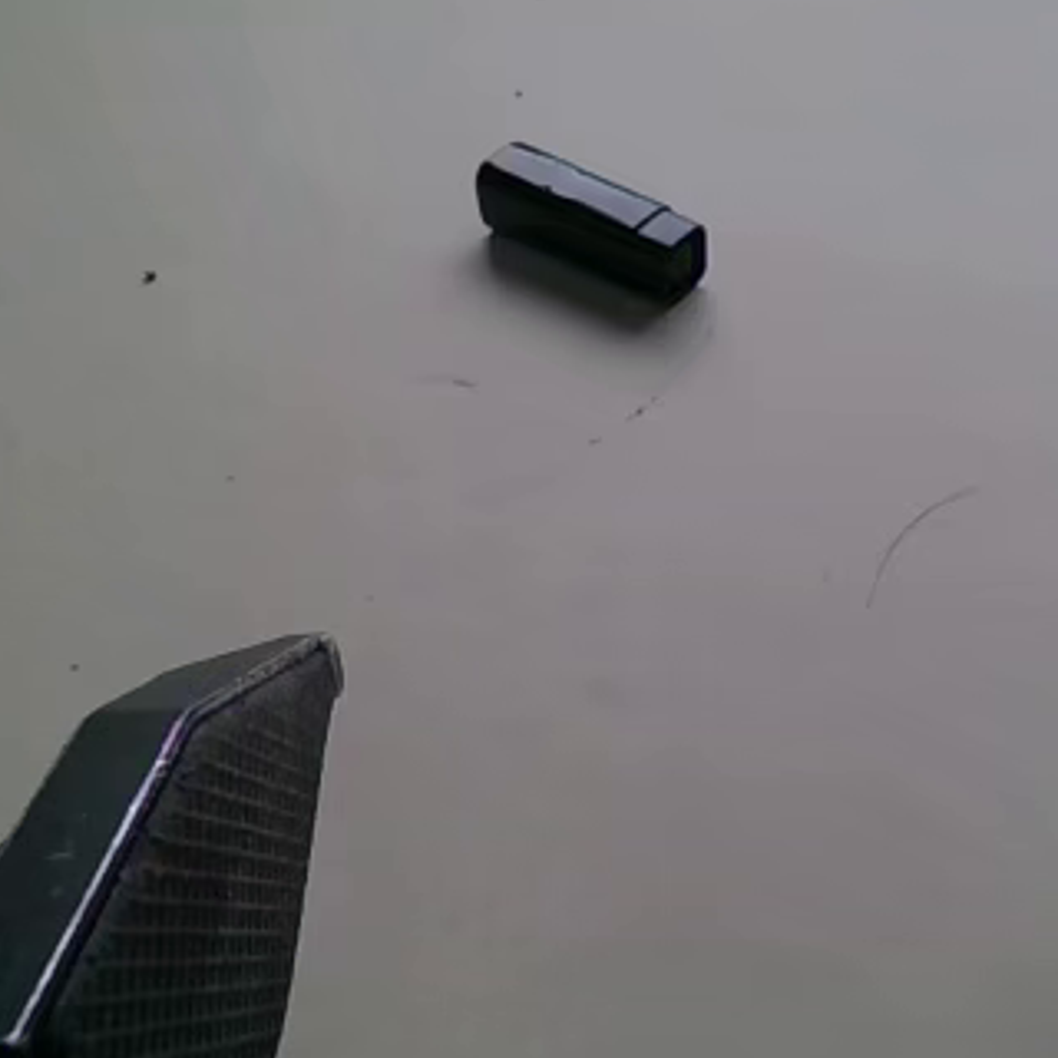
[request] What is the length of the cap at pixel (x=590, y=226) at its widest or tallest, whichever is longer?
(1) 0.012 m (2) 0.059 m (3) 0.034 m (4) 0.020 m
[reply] 3
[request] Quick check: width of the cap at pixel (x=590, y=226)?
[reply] 0.011 m
